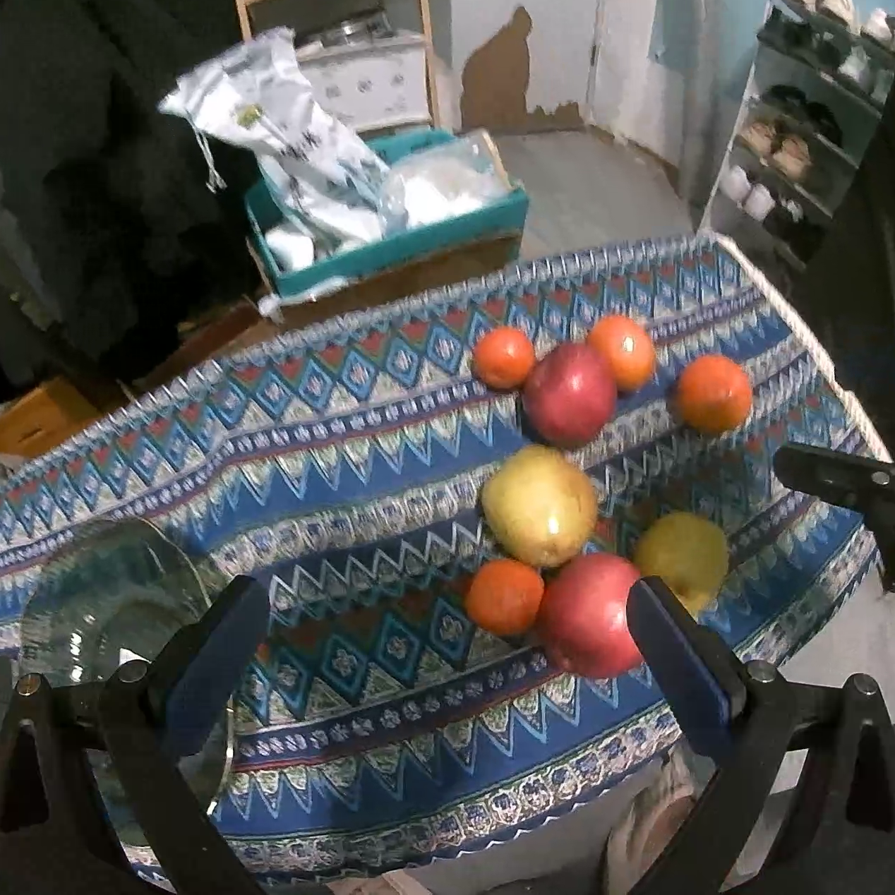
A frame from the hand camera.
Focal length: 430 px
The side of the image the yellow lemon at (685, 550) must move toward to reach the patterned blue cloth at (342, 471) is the left.
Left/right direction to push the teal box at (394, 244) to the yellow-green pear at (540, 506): right.
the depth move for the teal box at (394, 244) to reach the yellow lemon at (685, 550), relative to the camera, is closer
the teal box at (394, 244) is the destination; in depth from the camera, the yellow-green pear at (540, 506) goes farther
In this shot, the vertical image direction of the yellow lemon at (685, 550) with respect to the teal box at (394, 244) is down.
